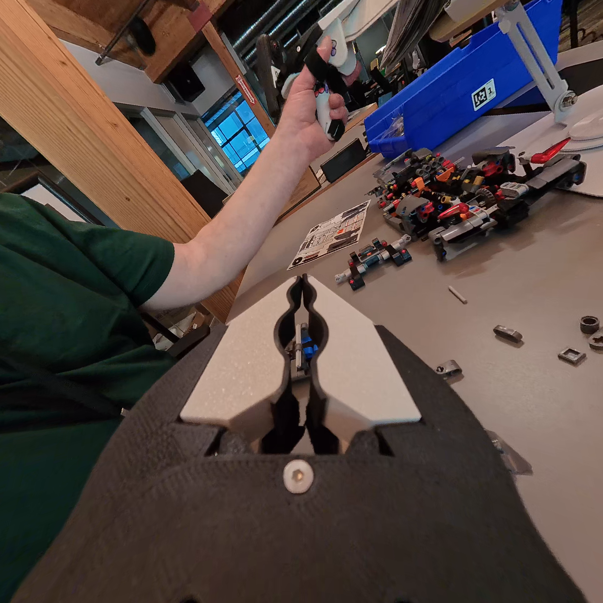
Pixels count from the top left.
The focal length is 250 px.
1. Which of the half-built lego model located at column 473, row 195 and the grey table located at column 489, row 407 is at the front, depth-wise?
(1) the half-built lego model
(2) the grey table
(2) the grey table
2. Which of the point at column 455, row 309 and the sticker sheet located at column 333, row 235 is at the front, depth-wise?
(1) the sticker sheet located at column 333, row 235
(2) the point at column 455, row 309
(2) the point at column 455, row 309
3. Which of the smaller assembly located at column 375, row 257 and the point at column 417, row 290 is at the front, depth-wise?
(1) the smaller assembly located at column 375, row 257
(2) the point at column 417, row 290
(2) the point at column 417, row 290
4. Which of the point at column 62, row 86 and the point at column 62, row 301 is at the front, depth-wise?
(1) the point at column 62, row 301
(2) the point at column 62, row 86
(1) the point at column 62, row 301
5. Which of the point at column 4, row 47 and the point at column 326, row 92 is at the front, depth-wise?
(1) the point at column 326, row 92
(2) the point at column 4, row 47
(1) the point at column 326, row 92
